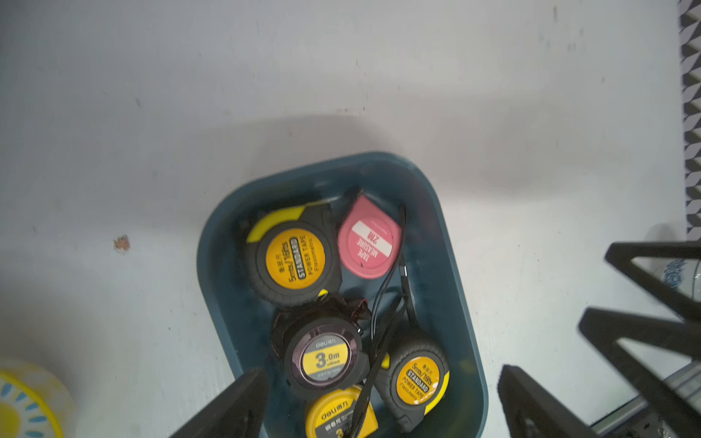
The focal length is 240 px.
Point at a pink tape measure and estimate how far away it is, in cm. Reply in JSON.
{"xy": [368, 243], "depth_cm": 21.8}
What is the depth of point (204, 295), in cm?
14.5
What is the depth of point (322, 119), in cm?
23.3
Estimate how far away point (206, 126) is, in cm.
20.1
